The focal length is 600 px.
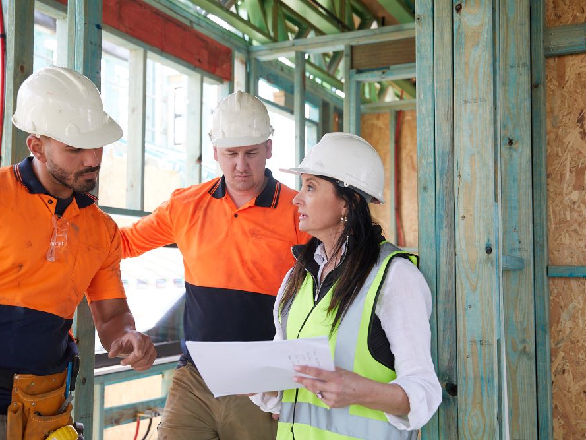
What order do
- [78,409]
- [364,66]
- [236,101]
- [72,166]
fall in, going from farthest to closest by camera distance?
[364,66] → [236,101] → [78,409] → [72,166]

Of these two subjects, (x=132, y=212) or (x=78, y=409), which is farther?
(x=132, y=212)

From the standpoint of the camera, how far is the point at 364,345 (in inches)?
59.3

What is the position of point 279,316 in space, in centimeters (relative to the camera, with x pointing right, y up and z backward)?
(-4, -29, -181)

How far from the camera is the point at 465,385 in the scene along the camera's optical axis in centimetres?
160

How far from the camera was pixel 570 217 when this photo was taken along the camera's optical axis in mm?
2975

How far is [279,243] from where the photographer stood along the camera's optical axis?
7.81 feet

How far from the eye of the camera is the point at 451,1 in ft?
5.53

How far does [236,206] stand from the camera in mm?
2458

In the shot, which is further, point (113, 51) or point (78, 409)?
point (113, 51)

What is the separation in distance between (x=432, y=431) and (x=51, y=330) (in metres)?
1.12

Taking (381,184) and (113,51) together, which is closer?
(381,184)

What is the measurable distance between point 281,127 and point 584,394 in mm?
4702

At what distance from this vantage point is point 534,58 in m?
2.99

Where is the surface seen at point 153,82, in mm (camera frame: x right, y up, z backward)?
(-1983, 1955, -8563)

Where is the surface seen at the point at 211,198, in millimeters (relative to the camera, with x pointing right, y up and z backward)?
(-337, 90, -2501)

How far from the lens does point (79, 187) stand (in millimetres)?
1807

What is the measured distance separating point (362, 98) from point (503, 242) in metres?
5.08

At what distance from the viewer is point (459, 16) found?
5.47ft

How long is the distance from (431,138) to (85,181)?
1027mm

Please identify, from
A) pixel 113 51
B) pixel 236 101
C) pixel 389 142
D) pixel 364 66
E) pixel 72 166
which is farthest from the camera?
pixel 389 142

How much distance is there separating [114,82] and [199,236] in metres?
6.34

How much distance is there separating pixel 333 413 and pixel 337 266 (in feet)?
1.28
